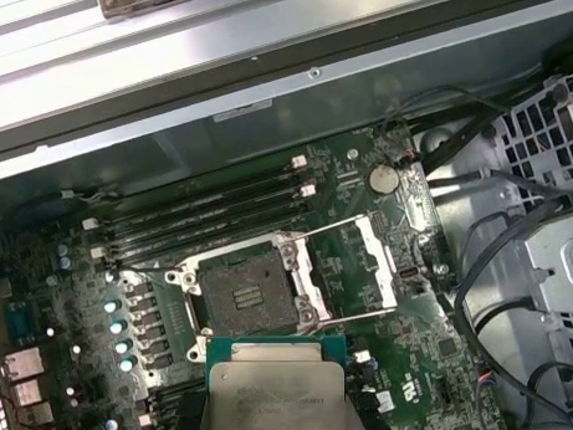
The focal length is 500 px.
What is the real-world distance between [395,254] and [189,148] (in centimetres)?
16.3

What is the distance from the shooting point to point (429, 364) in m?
0.342

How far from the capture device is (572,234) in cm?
27.2

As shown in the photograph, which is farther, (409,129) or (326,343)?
(409,129)

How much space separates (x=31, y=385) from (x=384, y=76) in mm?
277

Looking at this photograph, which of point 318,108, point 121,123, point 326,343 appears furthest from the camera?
point 318,108

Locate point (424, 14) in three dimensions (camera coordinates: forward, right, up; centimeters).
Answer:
(20.6, 5.6, 8.2)

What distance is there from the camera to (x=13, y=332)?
0.314 metres

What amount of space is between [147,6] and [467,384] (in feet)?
1.187

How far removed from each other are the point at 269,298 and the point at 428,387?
4.87 inches

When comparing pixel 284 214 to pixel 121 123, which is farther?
pixel 284 214

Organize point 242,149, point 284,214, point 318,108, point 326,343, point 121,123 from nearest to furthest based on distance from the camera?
point 326,343 → point 121,123 → point 318,108 → point 242,149 → point 284,214

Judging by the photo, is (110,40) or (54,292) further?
(110,40)

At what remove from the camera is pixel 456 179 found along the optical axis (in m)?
0.370

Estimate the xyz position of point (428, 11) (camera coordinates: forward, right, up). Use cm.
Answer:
(20.6, 5.7, 8.3)

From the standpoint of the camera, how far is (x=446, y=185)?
369 millimetres

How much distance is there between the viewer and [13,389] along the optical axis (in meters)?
0.296

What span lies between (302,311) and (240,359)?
6.99 inches

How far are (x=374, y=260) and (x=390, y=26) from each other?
0.584 ft

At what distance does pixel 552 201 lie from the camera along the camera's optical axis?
0.945 ft

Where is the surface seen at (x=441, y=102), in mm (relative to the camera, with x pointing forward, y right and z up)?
(356, 108, 79)

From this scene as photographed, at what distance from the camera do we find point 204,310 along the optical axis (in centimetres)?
33.4

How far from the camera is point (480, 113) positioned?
36.8cm
